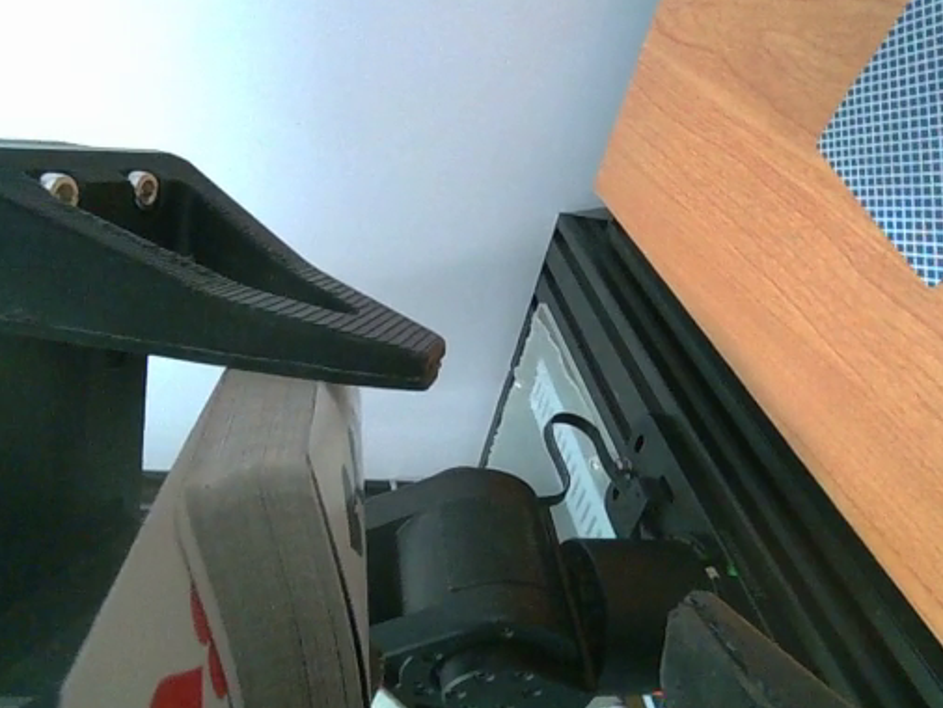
Determine the left-right offset of the blue diamond-backed card at (940, 133) from the fingertips.
[A] right: 5.6 inches [B] left: 5.6 inches
-> [A] right: 5.6 inches
To center the gripper's aim on the blue diamond-backed card at (940, 133), which vertical direction in the camera picture?
[A] up [B] down
-> [A] up
Project the fingertip-to-blue diamond-backed card at (940, 133) vector onto the approach axis: how long is it?
[A] 6.3 inches [B] 12.1 inches
-> [A] 6.3 inches
